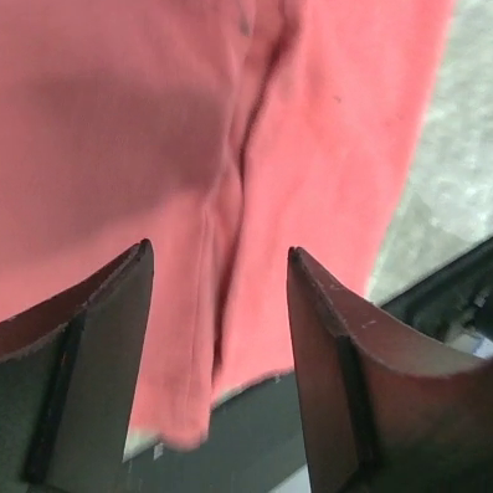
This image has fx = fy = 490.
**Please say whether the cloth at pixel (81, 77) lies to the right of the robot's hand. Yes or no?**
No.

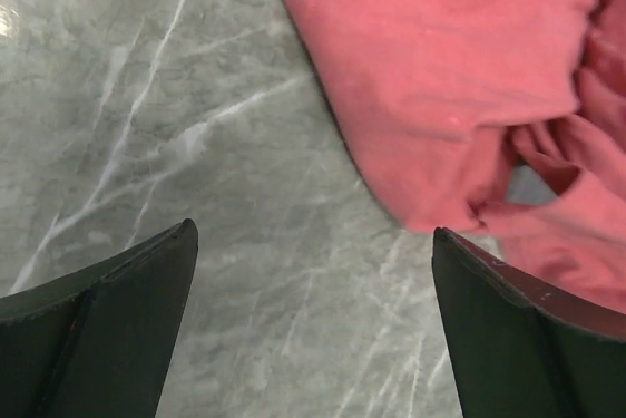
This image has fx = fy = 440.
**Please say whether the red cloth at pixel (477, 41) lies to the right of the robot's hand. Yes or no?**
Yes.

